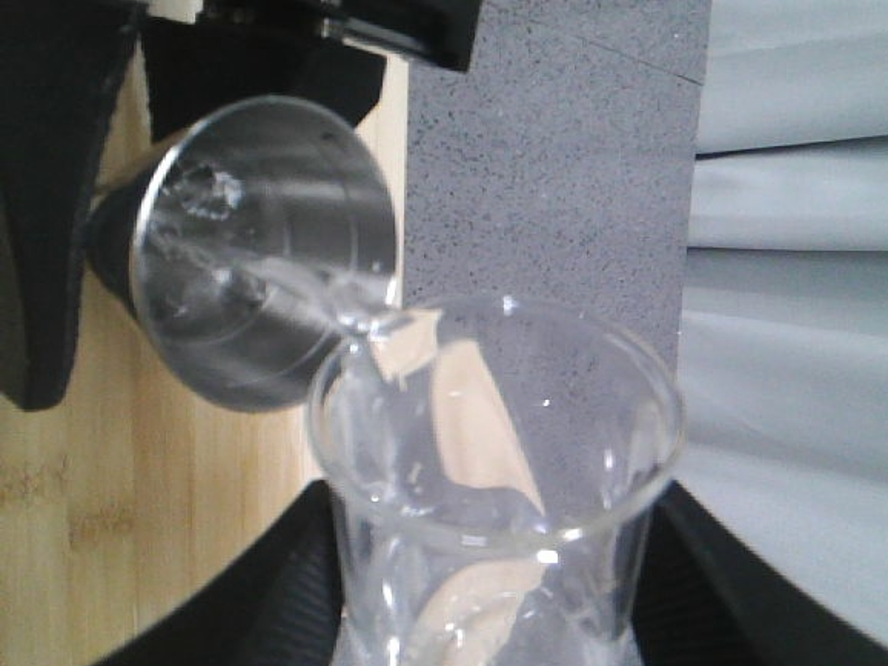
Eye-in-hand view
With the gripper as reference, the jigger sits to the left.
The approach depth from the fingertips to the jigger is about 2.8 centimeters.
The up/down move of the end effector in its own frame that lines it up with the jigger is 4.0 centimeters up.
